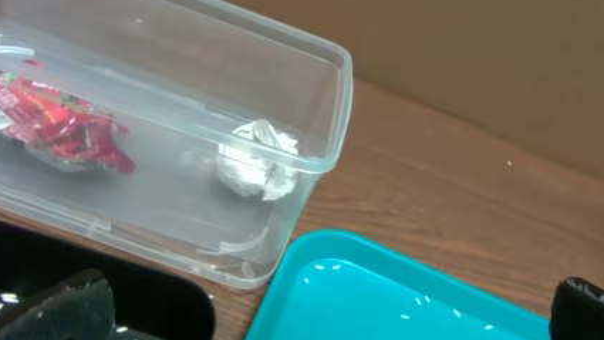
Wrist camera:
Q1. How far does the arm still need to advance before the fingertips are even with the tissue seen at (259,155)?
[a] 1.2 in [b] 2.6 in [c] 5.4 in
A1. c

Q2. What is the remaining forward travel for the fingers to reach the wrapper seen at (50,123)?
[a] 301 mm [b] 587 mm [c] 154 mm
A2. c

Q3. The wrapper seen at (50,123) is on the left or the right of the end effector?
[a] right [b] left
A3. b

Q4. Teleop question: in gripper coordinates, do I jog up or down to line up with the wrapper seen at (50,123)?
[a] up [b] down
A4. b

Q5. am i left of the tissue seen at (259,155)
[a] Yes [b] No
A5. b

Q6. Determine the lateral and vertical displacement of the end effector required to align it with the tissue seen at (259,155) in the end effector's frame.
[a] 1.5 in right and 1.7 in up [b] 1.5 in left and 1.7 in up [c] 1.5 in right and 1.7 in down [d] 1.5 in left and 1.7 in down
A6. d

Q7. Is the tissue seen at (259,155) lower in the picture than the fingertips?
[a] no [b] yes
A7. a

